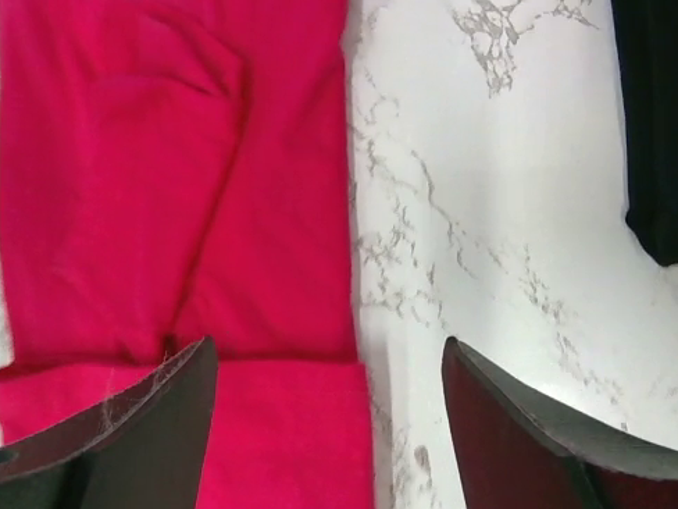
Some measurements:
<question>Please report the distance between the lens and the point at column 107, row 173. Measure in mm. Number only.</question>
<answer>311</answer>
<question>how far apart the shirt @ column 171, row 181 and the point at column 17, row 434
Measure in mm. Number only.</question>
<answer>164</answer>
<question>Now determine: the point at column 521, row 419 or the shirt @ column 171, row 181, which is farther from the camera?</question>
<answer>shirt @ column 171, row 181</answer>
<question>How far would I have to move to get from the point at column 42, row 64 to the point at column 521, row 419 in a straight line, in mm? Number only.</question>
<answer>334</answer>
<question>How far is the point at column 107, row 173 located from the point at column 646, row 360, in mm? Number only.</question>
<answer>297</answer>
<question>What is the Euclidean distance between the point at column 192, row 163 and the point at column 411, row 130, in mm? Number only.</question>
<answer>120</answer>
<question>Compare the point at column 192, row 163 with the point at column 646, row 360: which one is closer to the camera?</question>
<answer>point at column 646, row 360</answer>
